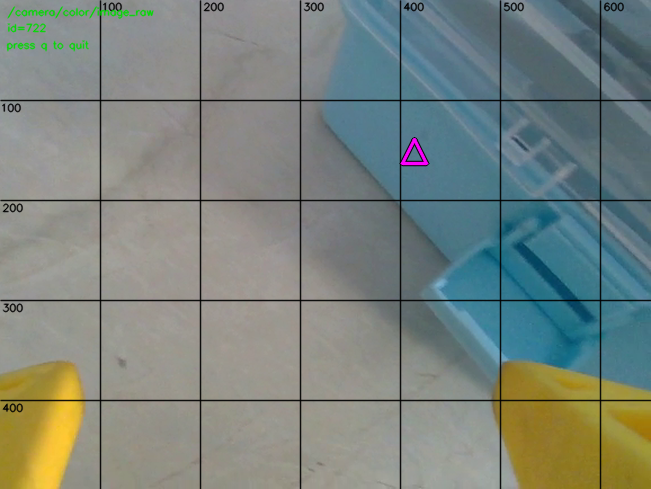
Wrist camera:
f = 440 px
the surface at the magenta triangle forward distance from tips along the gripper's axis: 4 inches
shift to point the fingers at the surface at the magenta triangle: 2 inches to the right, 1 inch up
